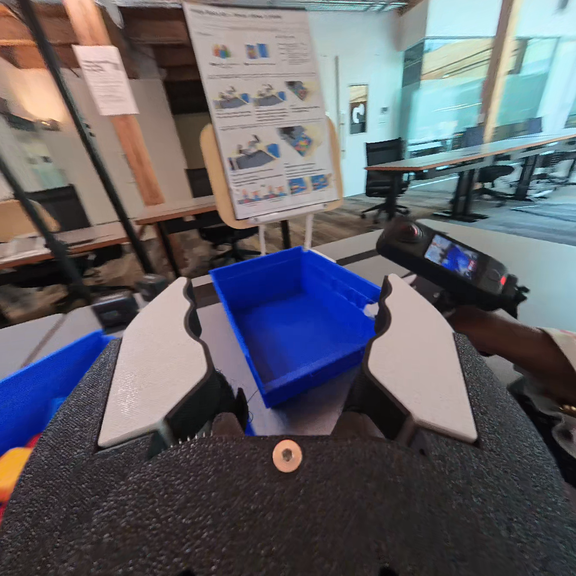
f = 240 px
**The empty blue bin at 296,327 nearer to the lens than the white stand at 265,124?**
Yes.

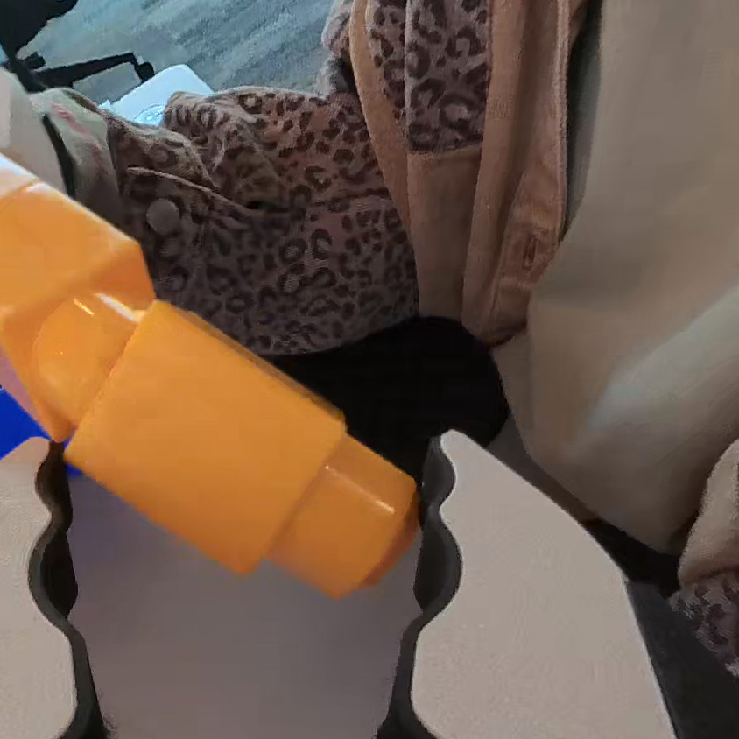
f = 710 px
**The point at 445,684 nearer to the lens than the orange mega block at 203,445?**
Yes.

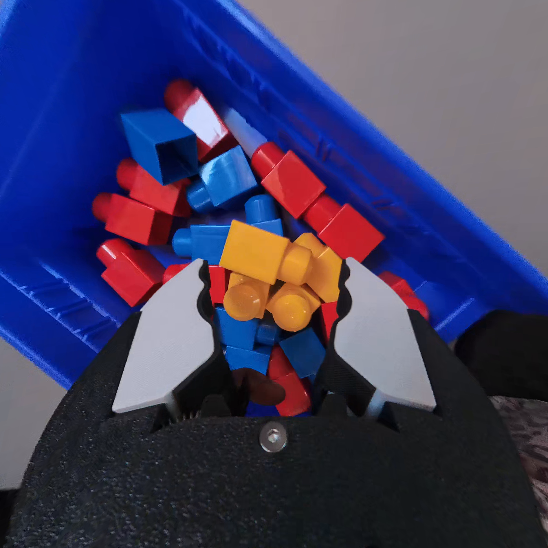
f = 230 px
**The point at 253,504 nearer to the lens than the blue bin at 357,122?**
Yes.

